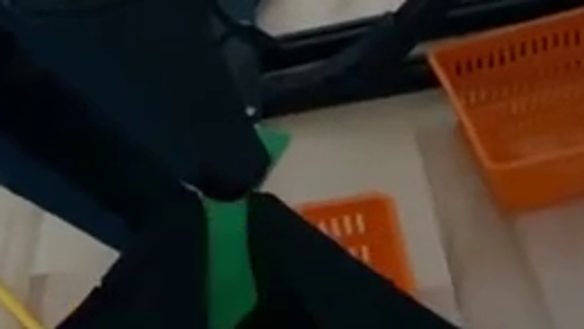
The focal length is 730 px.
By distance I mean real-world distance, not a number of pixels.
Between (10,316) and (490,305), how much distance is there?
1.003 ft

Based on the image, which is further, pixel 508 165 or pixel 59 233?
pixel 59 233

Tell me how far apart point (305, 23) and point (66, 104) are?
1.703 feet

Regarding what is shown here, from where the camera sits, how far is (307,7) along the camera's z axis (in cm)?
65.2

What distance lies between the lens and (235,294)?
0.301 ft

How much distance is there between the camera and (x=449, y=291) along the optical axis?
17.73 inches

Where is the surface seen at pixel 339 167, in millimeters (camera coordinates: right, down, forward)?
(31, 2, 526)

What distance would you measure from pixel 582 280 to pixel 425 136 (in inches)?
5.52

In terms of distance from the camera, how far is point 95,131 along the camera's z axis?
13.2cm

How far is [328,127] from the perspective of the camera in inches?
21.83

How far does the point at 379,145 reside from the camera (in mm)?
534

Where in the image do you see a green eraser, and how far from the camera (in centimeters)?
(226, 289), 9.2 centimeters

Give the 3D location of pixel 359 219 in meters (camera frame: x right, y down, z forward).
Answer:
(0.037, 0.031, 0.441)

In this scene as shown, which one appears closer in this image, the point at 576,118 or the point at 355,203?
the point at 355,203

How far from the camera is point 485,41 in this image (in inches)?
20.10

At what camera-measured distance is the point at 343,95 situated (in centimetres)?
56.1

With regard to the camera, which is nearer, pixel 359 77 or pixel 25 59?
pixel 25 59

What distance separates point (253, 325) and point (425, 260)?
1.264ft
